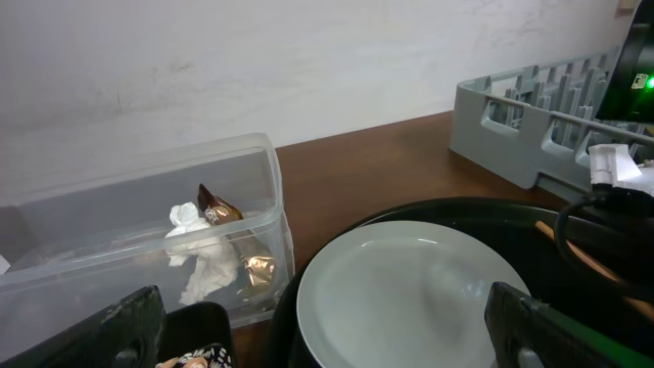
Estimate the true distance between the surface at (493, 253) and the surface at (575, 20). In millimeters, please. -> That's roughly 654 millimetres.
Please report the distance between the lens and the surface at (472, 205). In millimeters, please. -> About 376 millimetres from the camera.
Which one is less deep in the scene, the surface at (493, 253) or the surface at (440, 91)? -> The closer one is the surface at (493, 253).
Taking depth into account, what's the distance between the surface at (217, 134) and the surface at (472, 205) in millimeters? -> About 436 millimetres.
Judging from the image, how far is the surface at (475, 191) from the surface at (440, 91) in millimeters? -> Looks like 309 millimetres.
Who's closer to the camera, the surface at (475, 191) or the surface at (114, 123)? -> The surface at (475, 191) sits closer.
Estimate how far from the lens the surface at (217, 134) is. In millimeters, please. -> About 592 millimetres.
